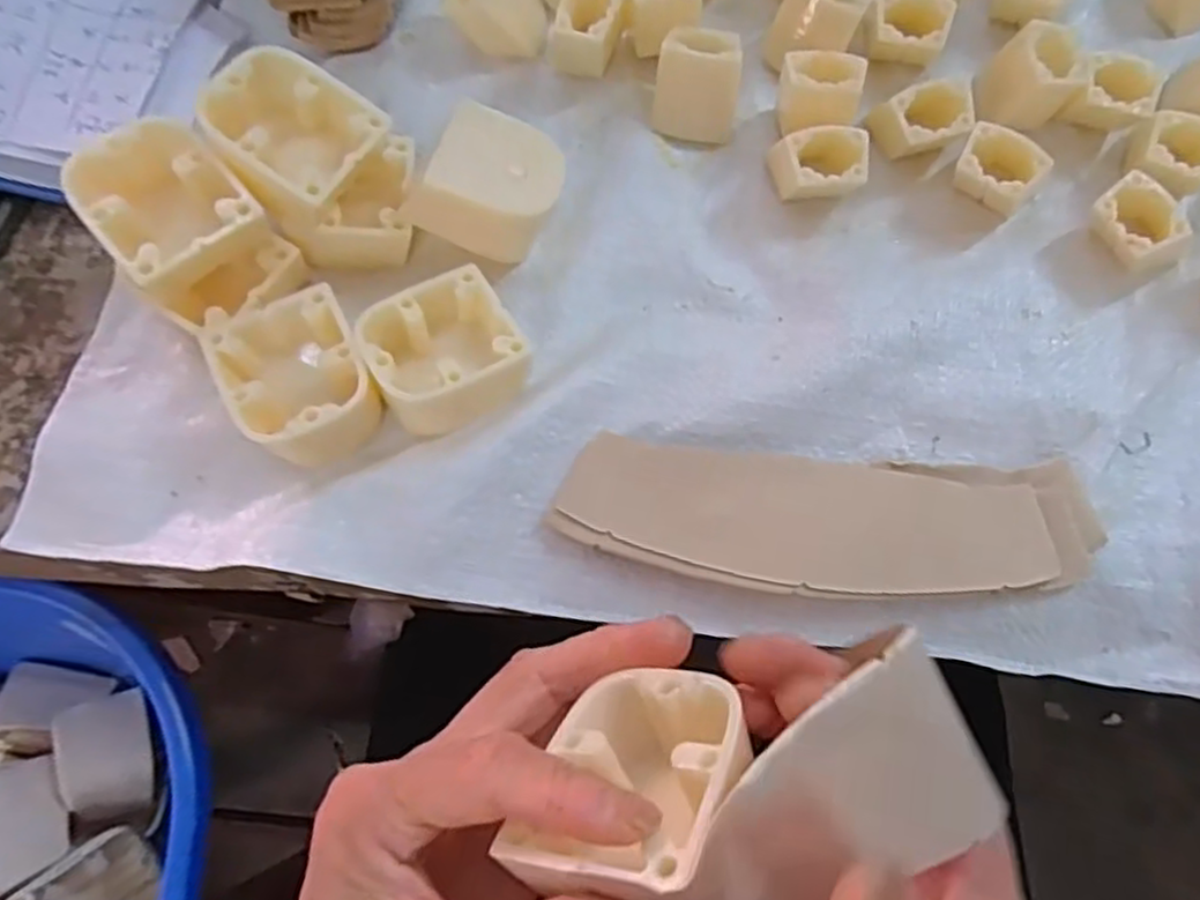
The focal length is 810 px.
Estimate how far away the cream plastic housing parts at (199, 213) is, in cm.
31.1
